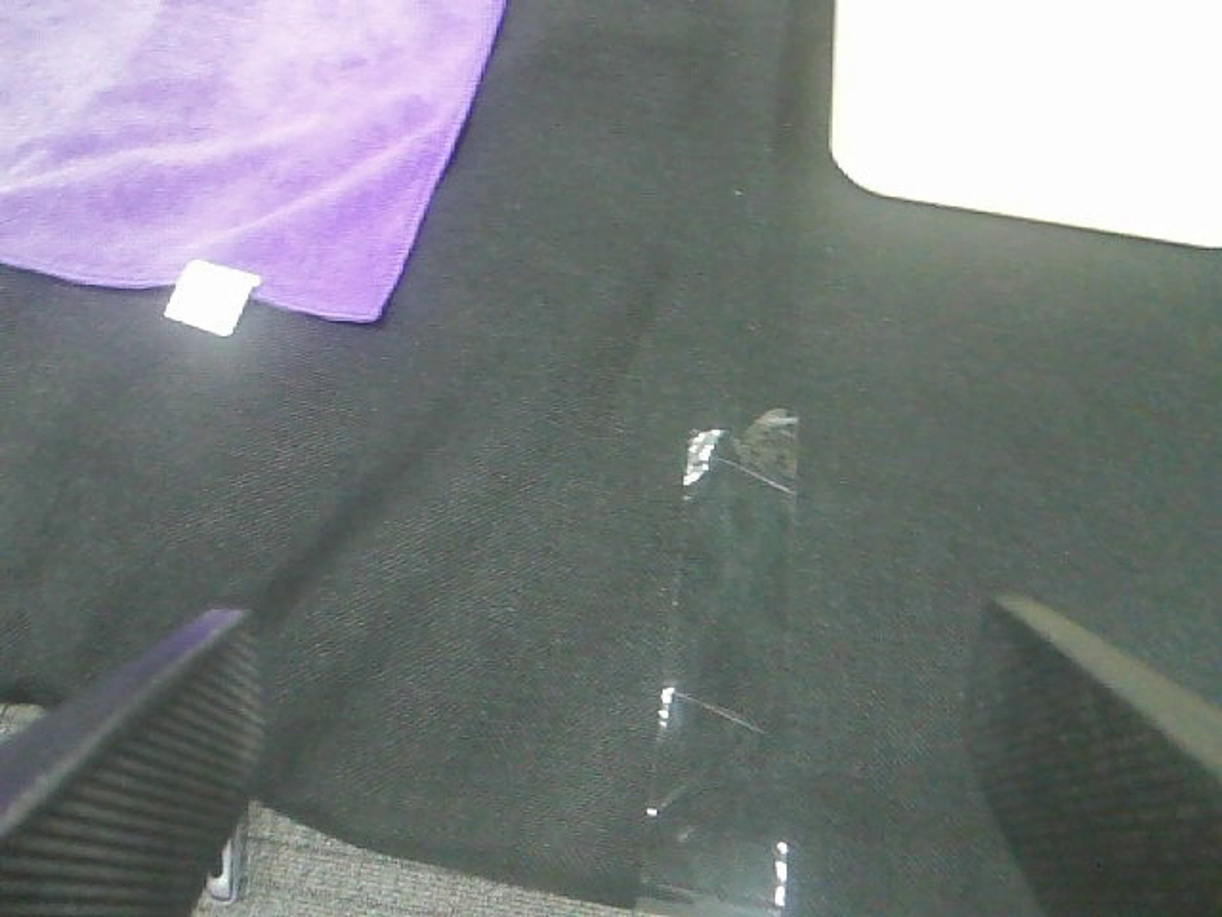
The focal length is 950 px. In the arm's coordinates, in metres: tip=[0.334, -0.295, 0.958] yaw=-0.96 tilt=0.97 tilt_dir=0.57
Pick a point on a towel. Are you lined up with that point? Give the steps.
Towel: at (251, 134)
Where the gripper would land if lowered vertically: (549, 915)
Gap right in the image ≈ -0.154 m
Gap up in the image ≈ 0.335 m
Image right, in the arm's axes = (cos(yaw), sin(yaw)) = (cos(-0.96), sin(-0.96)) = (0.574, -0.819)
Image up, in the arm's axes = (-sin(yaw), cos(yaw)) = (0.819, 0.574)
Move = gap right × image right + gap up × image up = -0.154 × (0.574, -0.819) + 0.335 × (0.819, 0.574) = (0.186, 0.318) m
Goal = tip + move = (0.334, -0.295) + (0.186, 0.318) = (0.520, 0.023) m
Length of the move = √(0.186² + 0.318²) = 0.368 m
Lined up (within 0.02 m)? 0.368 ≥ 0.02, so no
